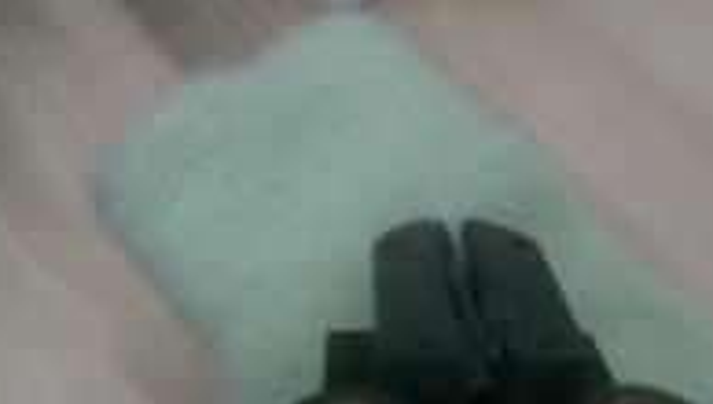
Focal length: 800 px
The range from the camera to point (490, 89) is 7.6 inches.
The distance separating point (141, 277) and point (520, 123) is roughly 3.7 inches.
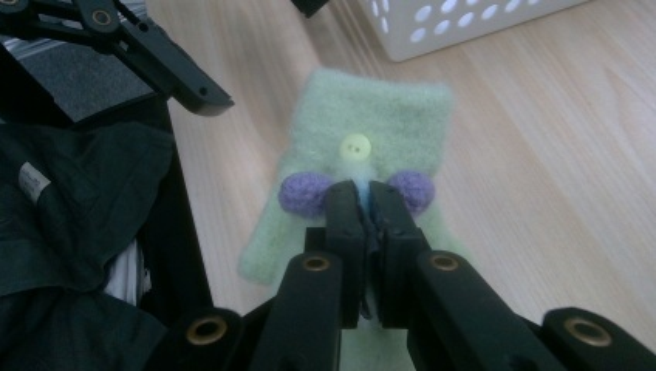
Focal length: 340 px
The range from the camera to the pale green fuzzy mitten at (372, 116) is 4.0 inches.
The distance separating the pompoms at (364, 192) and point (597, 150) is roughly 6.6 inches.
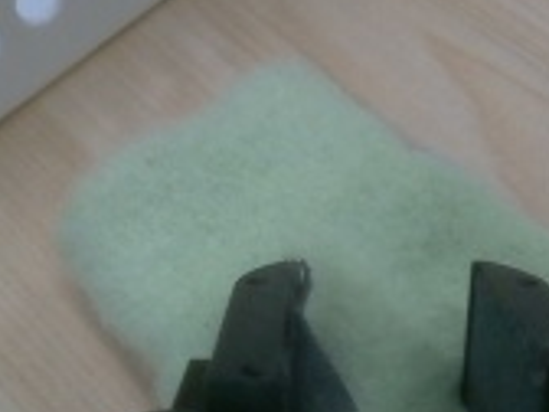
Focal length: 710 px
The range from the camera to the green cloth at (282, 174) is 5.7 inches.
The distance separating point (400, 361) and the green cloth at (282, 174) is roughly 2.1 inches.
